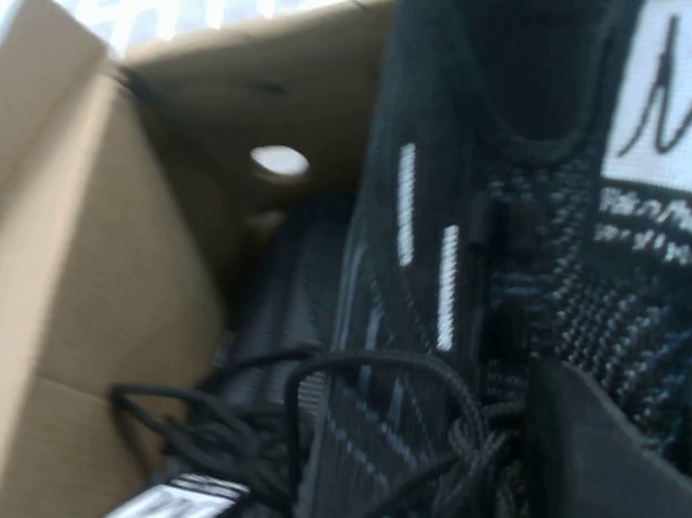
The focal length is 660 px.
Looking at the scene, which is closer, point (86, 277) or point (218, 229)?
point (86, 277)

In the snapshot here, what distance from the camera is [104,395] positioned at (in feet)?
0.783

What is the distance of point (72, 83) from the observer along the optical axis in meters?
0.256

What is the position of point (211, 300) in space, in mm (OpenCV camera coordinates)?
(-62, 19, 306)

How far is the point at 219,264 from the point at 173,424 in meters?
0.091

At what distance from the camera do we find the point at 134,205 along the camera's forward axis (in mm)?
261

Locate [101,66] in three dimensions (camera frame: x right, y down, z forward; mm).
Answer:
(-93, -73, 256)

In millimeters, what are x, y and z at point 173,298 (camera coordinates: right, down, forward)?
(-72, 17, 280)

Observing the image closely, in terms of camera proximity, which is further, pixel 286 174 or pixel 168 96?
pixel 286 174

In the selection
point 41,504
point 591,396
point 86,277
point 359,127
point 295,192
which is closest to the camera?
point 591,396

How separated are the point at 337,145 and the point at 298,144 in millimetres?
17

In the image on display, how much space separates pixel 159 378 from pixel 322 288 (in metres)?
0.075

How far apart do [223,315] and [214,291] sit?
0.043 ft

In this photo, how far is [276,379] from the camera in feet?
0.831

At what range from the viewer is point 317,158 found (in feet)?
0.970

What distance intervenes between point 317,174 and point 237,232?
5.0 centimetres

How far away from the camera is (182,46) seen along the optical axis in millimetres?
240

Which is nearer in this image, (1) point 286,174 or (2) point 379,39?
(2) point 379,39

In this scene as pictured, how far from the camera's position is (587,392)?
9.0 cm

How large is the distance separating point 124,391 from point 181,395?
0.021 metres

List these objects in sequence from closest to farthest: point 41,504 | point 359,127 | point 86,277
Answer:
point 41,504 < point 86,277 < point 359,127

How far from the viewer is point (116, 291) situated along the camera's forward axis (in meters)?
0.248

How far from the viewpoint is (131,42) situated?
48.7 cm
